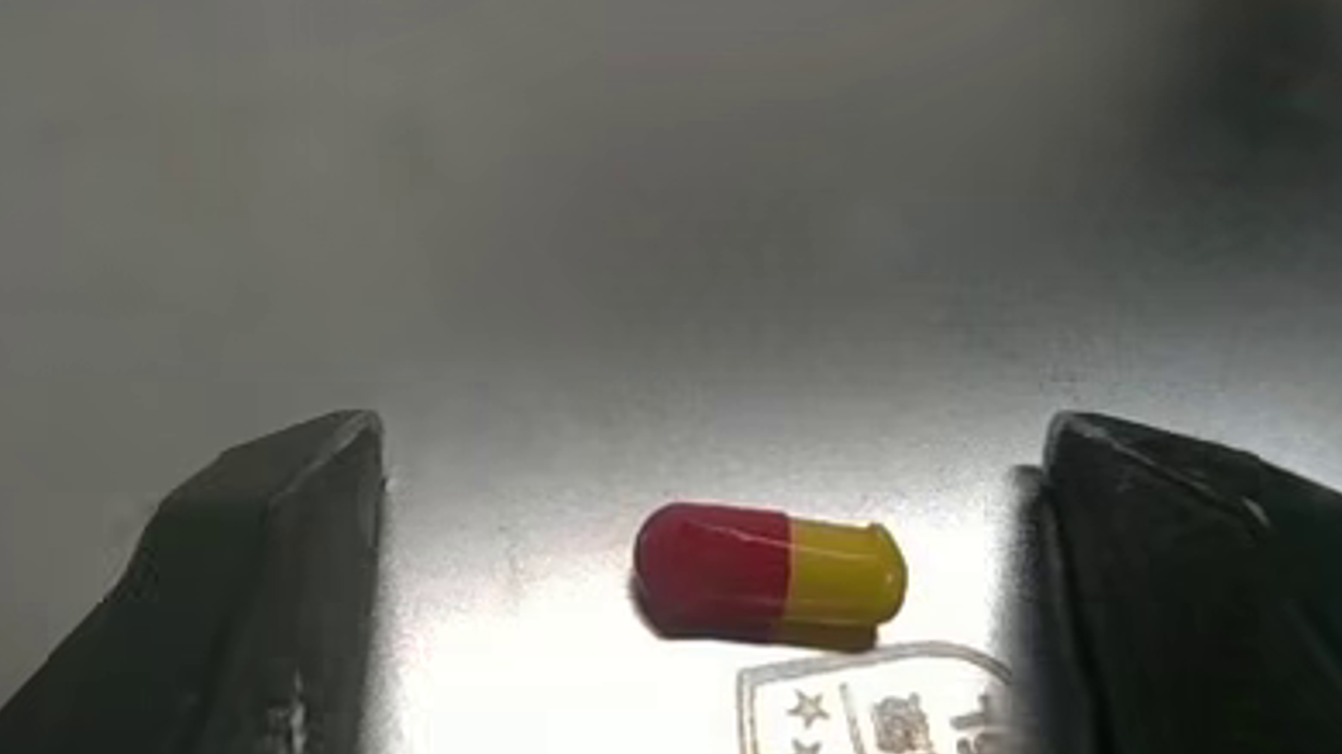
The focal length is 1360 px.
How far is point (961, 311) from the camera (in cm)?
11.6
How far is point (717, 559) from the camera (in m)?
0.10
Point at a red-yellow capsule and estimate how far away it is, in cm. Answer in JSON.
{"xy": [775, 566], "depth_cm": 9.7}
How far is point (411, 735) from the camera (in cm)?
9.7
